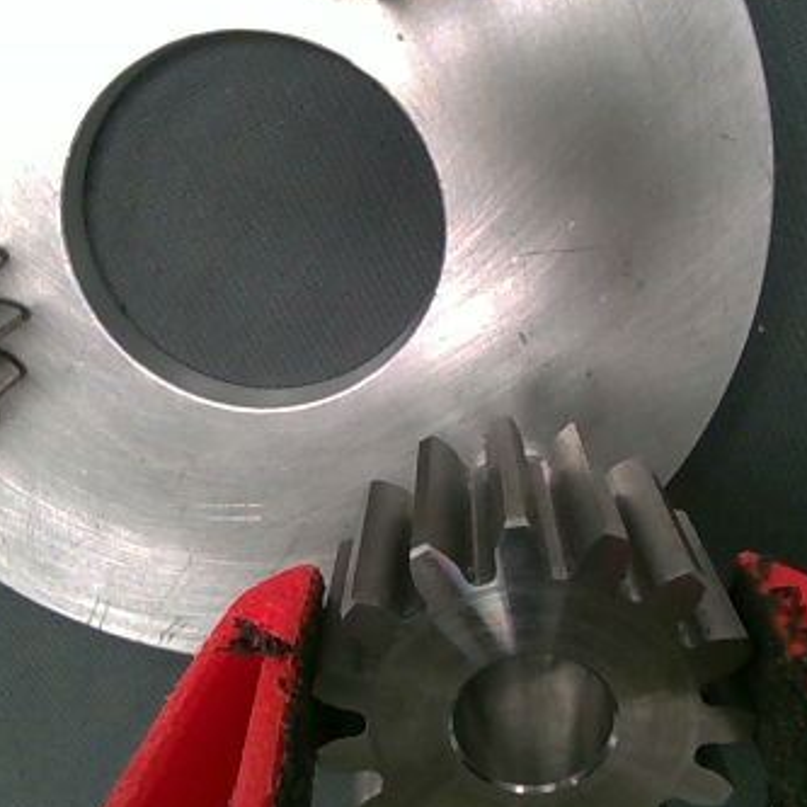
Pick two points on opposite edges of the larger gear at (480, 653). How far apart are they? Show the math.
Physical size: about 3.7 cm
Opposite edges: (327, 641), (731, 673)
Size in pixels = sqrt((731 - 327)^2 + (673 - 641)^2) = 405 px
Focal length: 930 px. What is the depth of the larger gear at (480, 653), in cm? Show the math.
Distance from the camera = focal length * physical size / size in pixels = 930 * 3.7 / 405 = 8.5 cm
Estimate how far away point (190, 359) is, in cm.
13.2
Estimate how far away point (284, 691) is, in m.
0.076
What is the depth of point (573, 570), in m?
0.081
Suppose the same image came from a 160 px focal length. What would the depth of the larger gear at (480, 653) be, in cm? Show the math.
Distance from the camera = focal length * physical size / size in pixels = 160 * 3.7 / 405 = 1.5 cm
